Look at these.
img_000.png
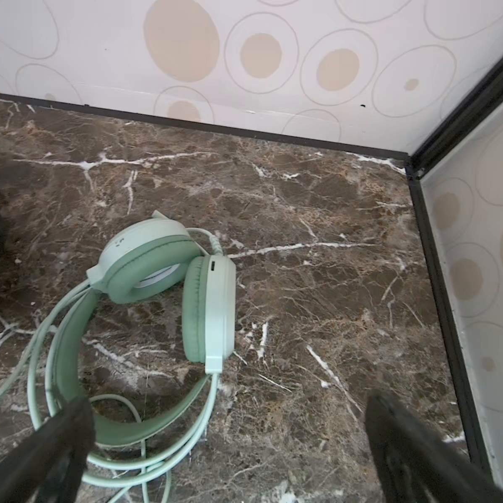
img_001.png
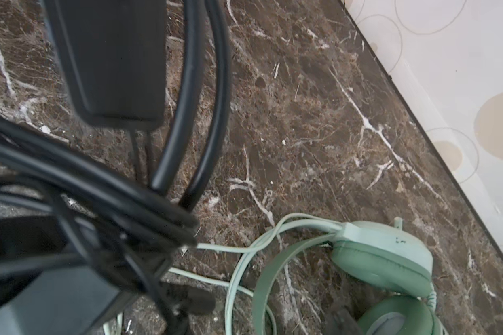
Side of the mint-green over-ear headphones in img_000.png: left.
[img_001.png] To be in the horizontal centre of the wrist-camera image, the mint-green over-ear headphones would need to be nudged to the left.
